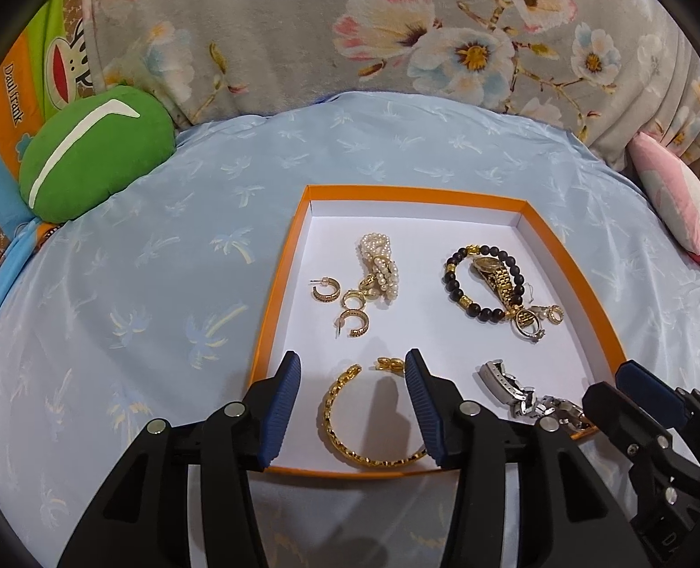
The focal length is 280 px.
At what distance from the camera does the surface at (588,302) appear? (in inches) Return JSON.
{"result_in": 6}
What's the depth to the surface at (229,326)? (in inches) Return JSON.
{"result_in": 6}
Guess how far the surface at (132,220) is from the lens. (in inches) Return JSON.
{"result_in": 10}
